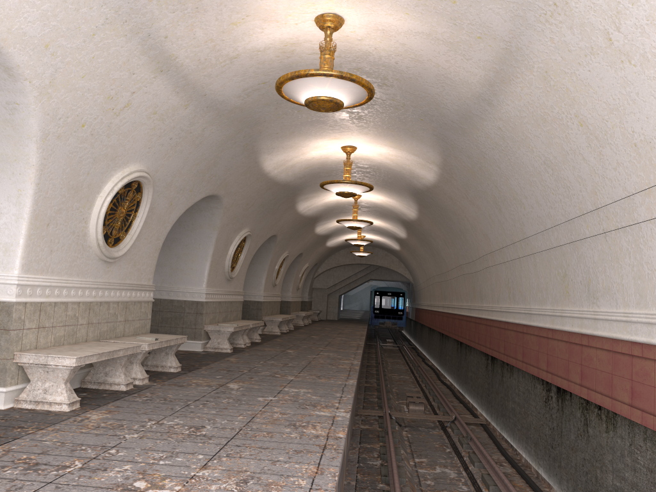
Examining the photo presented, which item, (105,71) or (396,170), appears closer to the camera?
(105,71)

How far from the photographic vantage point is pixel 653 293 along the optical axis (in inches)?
181

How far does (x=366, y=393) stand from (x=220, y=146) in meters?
7.67

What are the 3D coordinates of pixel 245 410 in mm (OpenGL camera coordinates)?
(-832, -1667, -5740)

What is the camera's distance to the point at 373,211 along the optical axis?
58.3ft

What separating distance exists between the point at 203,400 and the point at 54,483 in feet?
9.28

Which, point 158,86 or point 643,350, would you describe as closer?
point 643,350

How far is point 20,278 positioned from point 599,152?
5378mm

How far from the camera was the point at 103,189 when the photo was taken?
6436mm

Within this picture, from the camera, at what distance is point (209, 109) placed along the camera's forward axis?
23.5ft

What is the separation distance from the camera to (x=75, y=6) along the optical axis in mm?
4353

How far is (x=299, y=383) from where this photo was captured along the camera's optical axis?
777 cm

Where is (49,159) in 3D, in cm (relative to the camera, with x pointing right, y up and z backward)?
(-261, 81, -531)

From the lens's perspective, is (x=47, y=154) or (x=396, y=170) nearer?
(x=47, y=154)

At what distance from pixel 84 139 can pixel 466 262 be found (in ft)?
30.8

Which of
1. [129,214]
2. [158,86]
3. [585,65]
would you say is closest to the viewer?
[585,65]

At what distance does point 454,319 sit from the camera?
15.7 metres

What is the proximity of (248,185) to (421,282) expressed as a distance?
52.0ft

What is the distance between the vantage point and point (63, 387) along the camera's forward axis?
209 inches

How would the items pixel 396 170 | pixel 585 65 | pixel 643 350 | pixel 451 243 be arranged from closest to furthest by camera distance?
pixel 585 65, pixel 643 350, pixel 396 170, pixel 451 243

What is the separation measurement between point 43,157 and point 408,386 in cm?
1269

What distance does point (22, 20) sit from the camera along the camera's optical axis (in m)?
4.10

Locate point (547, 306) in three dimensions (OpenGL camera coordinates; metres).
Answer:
(2.86, -0.79, -7.40)
